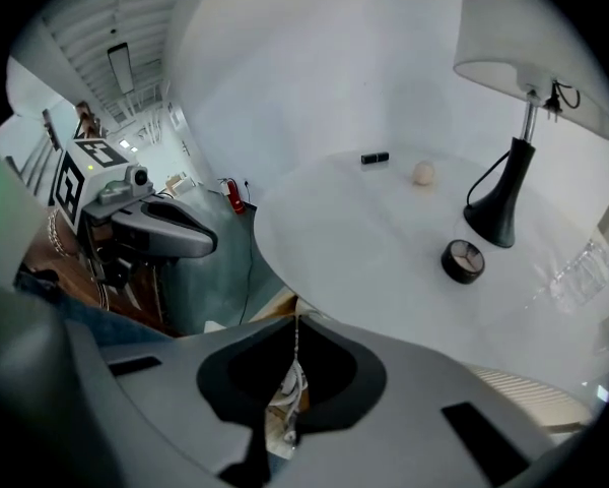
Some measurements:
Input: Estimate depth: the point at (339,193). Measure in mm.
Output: Around 287 mm
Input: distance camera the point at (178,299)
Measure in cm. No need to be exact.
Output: Around 116 cm
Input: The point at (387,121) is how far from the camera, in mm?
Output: Around 417 mm
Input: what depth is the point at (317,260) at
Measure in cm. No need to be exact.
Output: Around 19 cm
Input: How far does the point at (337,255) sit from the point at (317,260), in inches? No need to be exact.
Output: Around 1 in
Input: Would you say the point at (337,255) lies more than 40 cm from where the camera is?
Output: No
